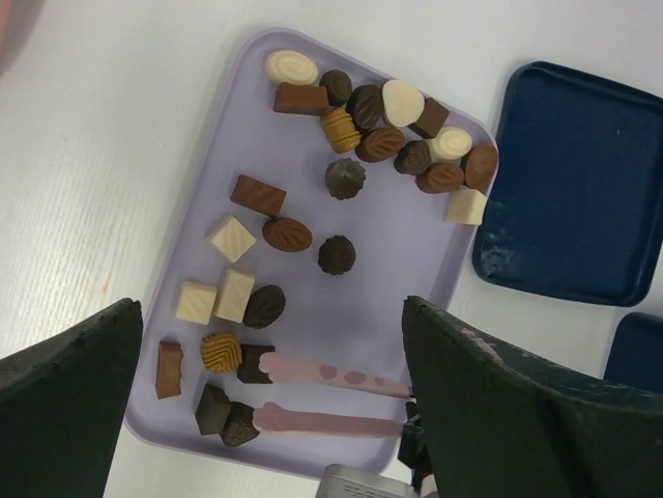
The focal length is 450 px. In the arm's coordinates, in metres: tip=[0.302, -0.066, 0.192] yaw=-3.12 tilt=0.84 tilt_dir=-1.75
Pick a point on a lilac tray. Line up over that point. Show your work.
Lilac tray: pixel (391, 260)
Going straight down, the gripper lands at: (218, 261)
Gap right in the picture: about 0.136 m
Gap up in the picture: about -0.003 m
Picture right, in the arm's axes = (cos(yaw), sin(yaw)) = (cos(-3.12), sin(-3.12)) = (-1.000, -0.022)
Picture up, in the arm's axes = (-sin(yaw), cos(yaw)) = (0.022, -1.000)
Move = gap right * picture right + gap up * picture up = 0.136 * (-1.000, -0.022) + (-0.003) * (0.022, -1.000) = (-0.136, 0.000) m
Goal = tip + move = (0.302, -0.066) + (-0.136, 0.000) = (0.166, -0.066) m
Length of the move = sqrt((-0.136)^2 + 0.000^2) = 0.136 m
Lined up before moving (within 0.02 m)? 0.136 >= 0.02, so no
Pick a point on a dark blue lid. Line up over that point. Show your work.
Dark blue lid: pixel (582, 187)
Going straight down, the gripper lands at: (218, 261)
Gap right in the picture: about 0.318 m
Gap up in the picture: about 0.057 m
Picture right, in the arm's axes = (cos(yaw), sin(yaw)) = (cos(-3.12), sin(-3.12)) = (-1.000, -0.022)
Picture up, in the arm's axes = (-sin(yaw), cos(yaw)) = (0.022, -1.000)
Move = gap right * picture right + gap up * picture up = 0.318 * (-1.000, -0.022) + 0.057 * (0.022, -1.000) = (-0.317, -0.064) m
Goal = tip + move = (0.302, -0.066) + (-0.317, -0.064) = (-0.015, -0.130) m
Length of the move = sqrt((-0.317)^2 + (-0.064)^2) = 0.323 m
Lined up before moving (within 0.02 m)? 0.323 >= 0.02, so no
